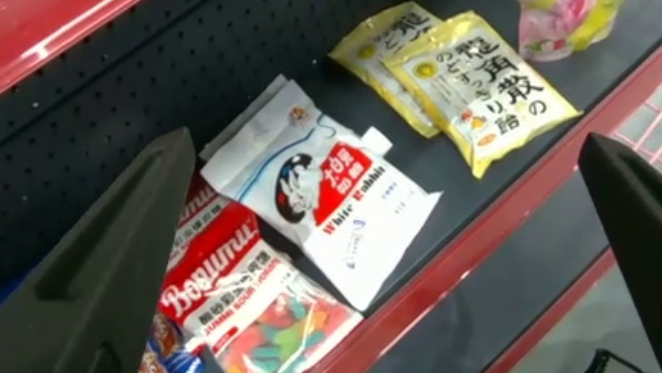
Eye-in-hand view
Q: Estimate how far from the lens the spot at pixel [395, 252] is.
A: About 48.0 centimetres.
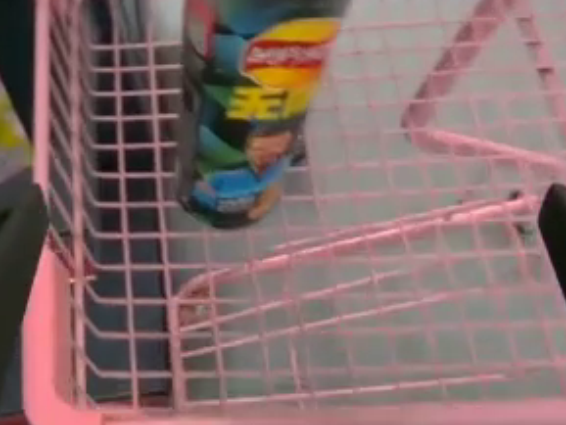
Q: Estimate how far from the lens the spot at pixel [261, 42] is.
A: About 25.5 centimetres.
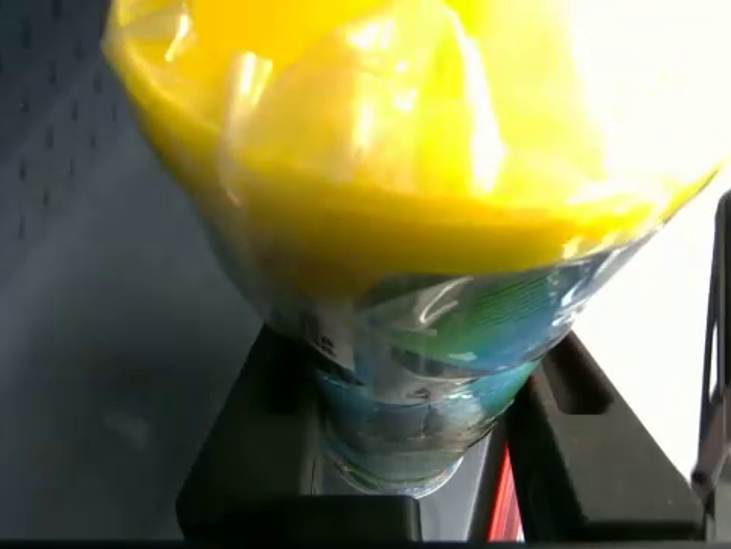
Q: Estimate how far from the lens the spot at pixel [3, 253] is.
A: About 29.0 centimetres.
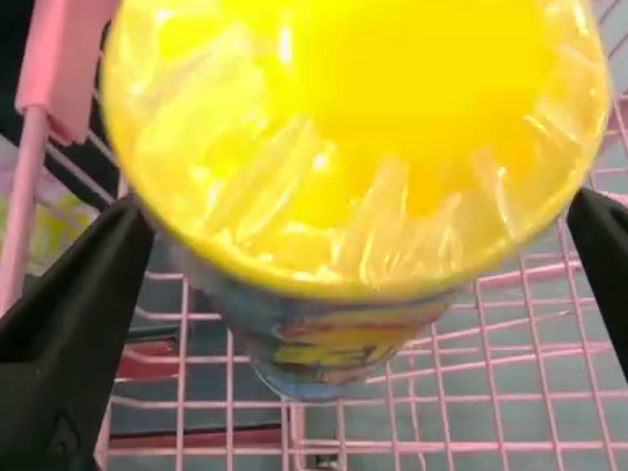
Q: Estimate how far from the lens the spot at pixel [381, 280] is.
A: About 6.9 centimetres.
